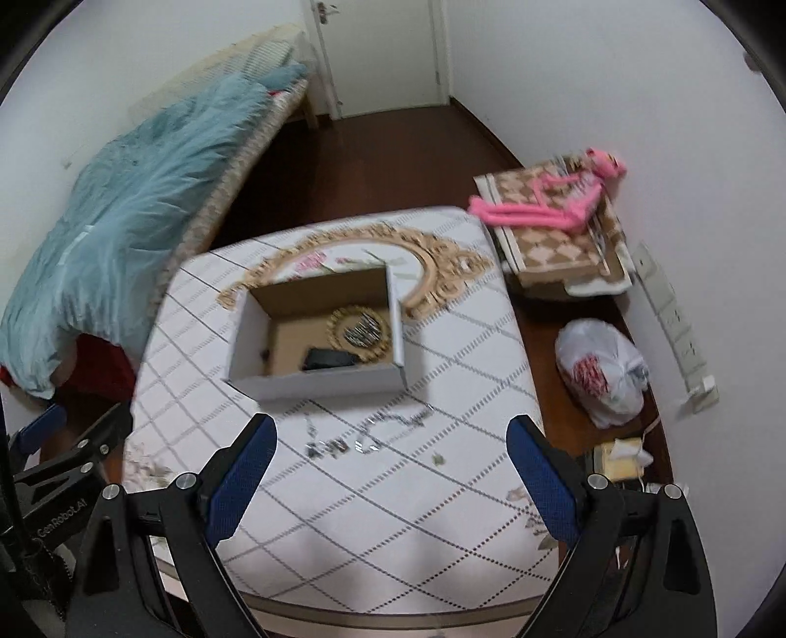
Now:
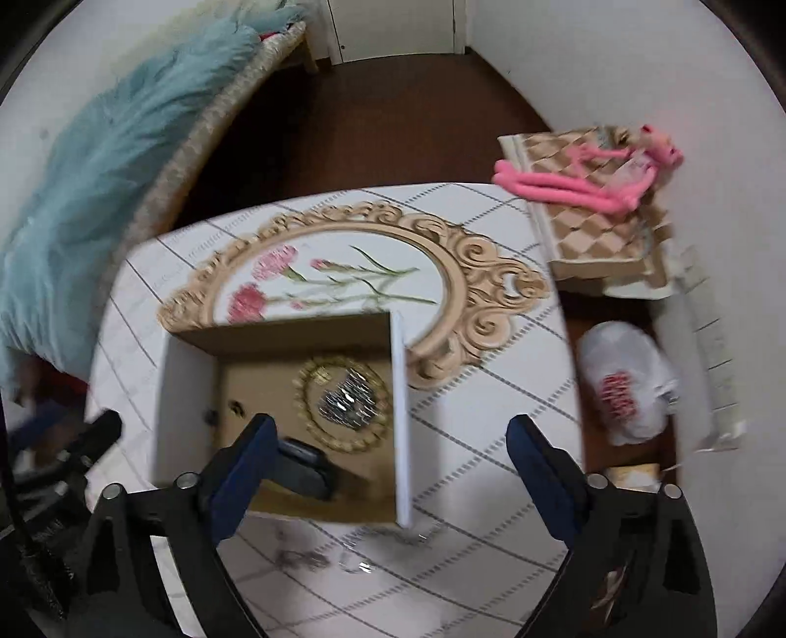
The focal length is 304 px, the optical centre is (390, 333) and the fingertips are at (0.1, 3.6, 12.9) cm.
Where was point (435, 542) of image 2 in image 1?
[426, 421]
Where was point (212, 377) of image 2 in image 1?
[266, 330]
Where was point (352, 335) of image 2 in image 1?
[364, 289]
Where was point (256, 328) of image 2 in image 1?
[307, 283]
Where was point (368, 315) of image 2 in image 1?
[373, 270]
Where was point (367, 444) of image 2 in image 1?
[376, 355]
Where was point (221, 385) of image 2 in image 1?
[273, 334]
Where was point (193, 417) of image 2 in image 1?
[254, 353]
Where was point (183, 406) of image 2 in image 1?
[247, 345]
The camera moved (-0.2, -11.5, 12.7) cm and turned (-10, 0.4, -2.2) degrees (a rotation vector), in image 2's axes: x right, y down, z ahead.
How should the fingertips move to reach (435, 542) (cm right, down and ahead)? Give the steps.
Match in image 1: (426, 421)
Lens distortion: too large to triangulate
Depth ≈ 18.2 cm
Right of the camera ≈ 3.2 cm
Down from the camera ≈ 15.3 cm
From the fingertips = (right, down, depth) − fingertips = (3.2, 15.3, 18.2) − (0.1, 3.6, 12.9) = (3.1, 11.7, 5.3) cm
Between the fingers? no
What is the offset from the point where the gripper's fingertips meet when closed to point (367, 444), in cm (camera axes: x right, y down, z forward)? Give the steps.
Match in image 1: (376, 355)
Lens distortion: small
With the camera's turn undone = (376, 355) rotated by (10, -0.4, 2.2) degrees = (374, 301)
Disparity in y = 301 − 444 = -143 px
Pixels from centre = 301 − 333 = -32 px
Depth = (focal length × move down − pixels from centre × move ahead) / disparity = (304 × (-11.5) − (-32) × 12.7) / (-143) = (-3496 − (-406.4)) / (-143) = -3089.6 / (-143) = 21.6 cm
Right of the camera ≈ -1.8 cm
Down from the camera ≈ 8.3 cm
From the fingertips = (right, down, depth) − fingertips = (-1.8, 8.3, 21.6) − (0.1, 3.6, 12.9) = (-1.9, 4.7, 8.7) cm
Between the fingers? no
